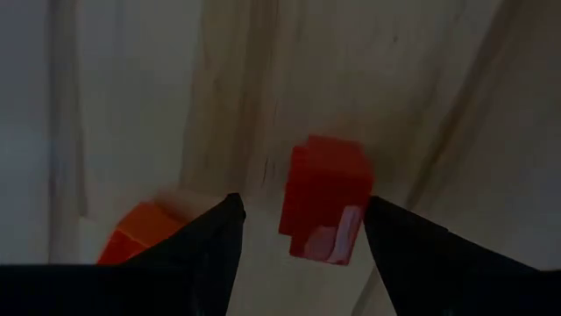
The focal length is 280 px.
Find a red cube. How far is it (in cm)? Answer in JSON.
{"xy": [326, 209], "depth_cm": 8.7}
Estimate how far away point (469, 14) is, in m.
0.089
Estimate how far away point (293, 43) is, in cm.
9.7
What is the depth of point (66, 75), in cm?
10.8
